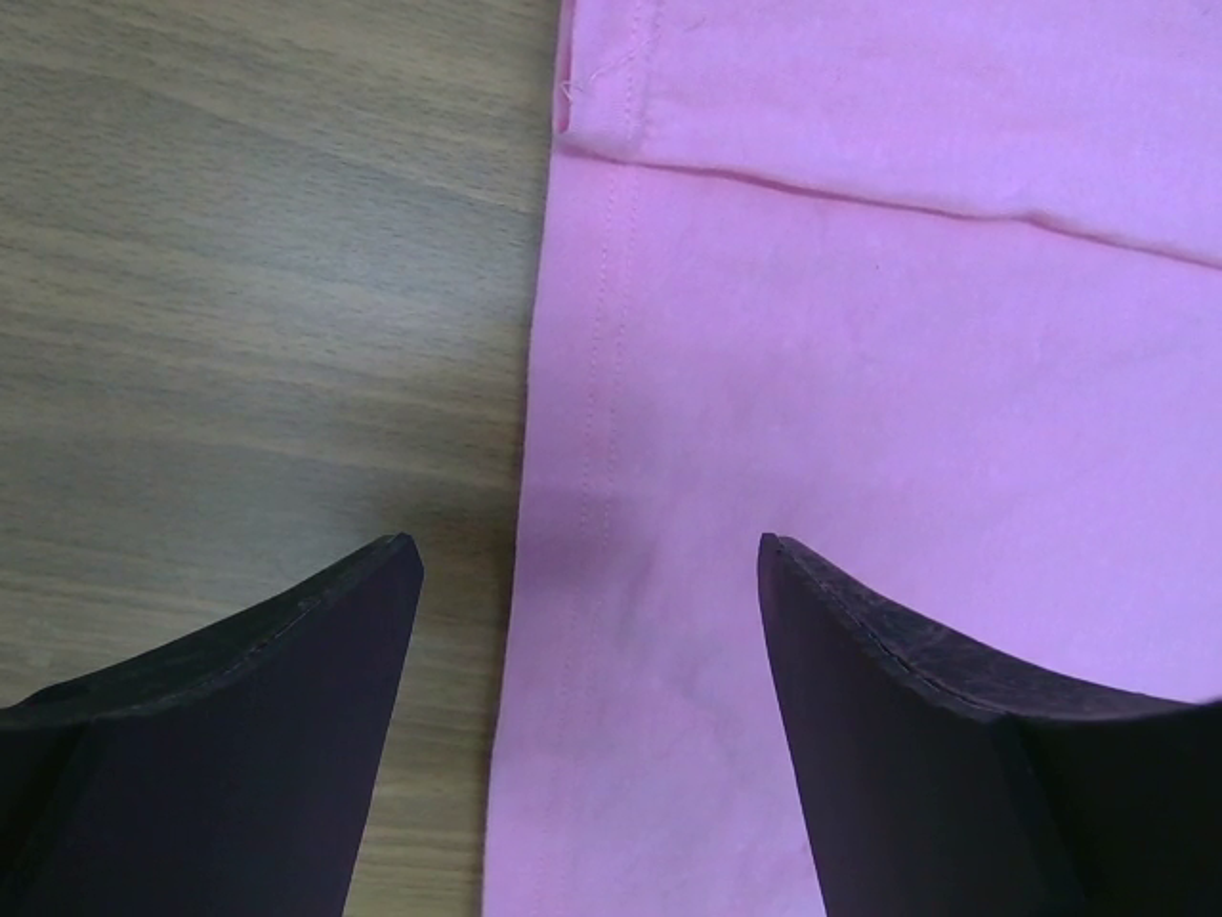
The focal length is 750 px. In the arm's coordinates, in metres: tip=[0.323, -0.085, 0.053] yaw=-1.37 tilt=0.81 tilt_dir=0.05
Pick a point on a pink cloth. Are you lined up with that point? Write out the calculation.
Pink cloth: pixel (881, 281)
Spot straight below the gripper: (569, 518)
Offset right in the image ≈ 0.082 m
Offset up in the image ≈ 0.060 m
Image right, in the arm's axes = (cos(yaw), sin(yaw)) = (cos(-1.37), sin(-1.37)) = (0.199, -0.980)
Image up, in the arm's axes = (-sin(yaw), cos(yaw)) = (0.980, 0.199)
Move = offset right × image right + offset up × image up = 0.082 × (0.199, -0.980) + 0.060 × (0.980, 0.199) = (0.075, -0.068) m
Goal = tip + move = (0.323, -0.085) + (0.075, -0.068) = (0.398, -0.153) m
Distance to move = √(0.075² + (-0.068)²) = 0.101 m
Lined up (within 0.02 m)? 0.101 ≥ 0.02, so no
